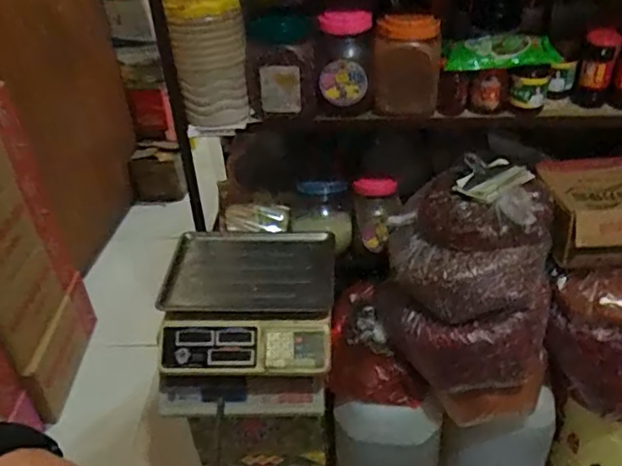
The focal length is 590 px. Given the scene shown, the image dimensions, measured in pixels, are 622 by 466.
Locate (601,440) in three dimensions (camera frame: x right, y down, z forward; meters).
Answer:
(0.590, 0.422, 1.175)

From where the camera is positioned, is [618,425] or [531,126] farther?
[531,126]

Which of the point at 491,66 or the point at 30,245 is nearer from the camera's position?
the point at 491,66

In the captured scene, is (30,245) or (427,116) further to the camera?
(30,245)

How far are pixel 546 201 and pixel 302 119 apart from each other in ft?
1.69

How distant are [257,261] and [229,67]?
0.39m

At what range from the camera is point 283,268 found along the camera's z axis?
3.987ft

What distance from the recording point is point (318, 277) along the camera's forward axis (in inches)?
46.63

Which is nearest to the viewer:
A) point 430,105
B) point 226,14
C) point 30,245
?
point 226,14

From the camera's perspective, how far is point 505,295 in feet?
3.37

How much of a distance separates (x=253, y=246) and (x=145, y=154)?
1.51m

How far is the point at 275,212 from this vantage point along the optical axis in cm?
148.6

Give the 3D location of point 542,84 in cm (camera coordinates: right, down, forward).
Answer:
(47.5, -30.5, 119.3)

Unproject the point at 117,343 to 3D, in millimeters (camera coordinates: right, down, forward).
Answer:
(-631, 359, 1937)

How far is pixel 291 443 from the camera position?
1351mm

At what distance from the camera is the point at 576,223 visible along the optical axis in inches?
41.85

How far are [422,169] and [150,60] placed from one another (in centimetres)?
145.2

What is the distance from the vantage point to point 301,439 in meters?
1.35

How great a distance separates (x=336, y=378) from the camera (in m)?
1.25

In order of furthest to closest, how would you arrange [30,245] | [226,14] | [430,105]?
[30,245] → [430,105] → [226,14]

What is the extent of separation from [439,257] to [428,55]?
0.41m

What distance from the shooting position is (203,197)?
272.1 centimetres

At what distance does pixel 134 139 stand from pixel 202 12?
177.5 cm
